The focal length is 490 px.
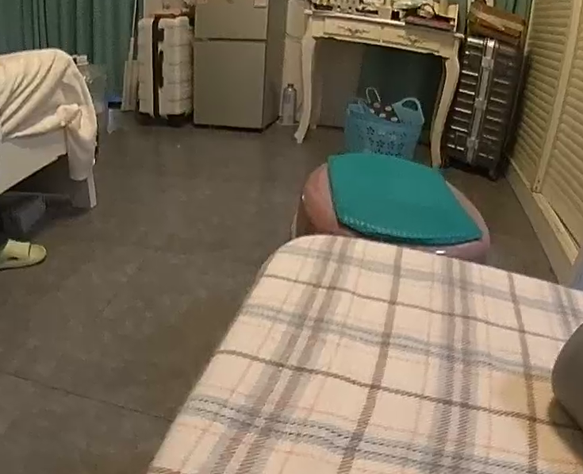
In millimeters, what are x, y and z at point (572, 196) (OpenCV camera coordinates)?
(1005, -201, 1567)

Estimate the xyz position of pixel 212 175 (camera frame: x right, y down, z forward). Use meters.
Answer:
(-0.325, -0.264, 2.043)

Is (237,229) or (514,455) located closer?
(514,455)

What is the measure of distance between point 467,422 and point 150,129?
275.0cm

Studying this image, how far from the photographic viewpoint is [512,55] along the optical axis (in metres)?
2.107

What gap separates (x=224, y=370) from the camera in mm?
275

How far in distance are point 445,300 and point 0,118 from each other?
4.084ft

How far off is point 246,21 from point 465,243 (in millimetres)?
2215

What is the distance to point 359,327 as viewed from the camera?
1.054ft

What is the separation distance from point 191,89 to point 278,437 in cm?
266.9

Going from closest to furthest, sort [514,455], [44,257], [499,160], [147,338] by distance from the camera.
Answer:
[514,455] → [147,338] → [44,257] → [499,160]

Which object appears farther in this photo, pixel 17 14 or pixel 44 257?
pixel 17 14

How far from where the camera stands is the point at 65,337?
3.458ft

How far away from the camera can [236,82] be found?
2.569m

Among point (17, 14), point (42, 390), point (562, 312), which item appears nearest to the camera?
point (562, 312)

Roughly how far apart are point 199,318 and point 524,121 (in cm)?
199.1

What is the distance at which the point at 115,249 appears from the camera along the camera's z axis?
4.699ft

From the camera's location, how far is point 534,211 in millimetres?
1913

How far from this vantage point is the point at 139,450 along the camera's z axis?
79.4 centimetres

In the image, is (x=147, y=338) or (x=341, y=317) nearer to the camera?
(x=341, y=317)

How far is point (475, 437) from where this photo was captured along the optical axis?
240 mm

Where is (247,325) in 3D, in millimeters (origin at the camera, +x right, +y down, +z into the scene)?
(-29, 58, 314)

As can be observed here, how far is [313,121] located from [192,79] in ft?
2.353
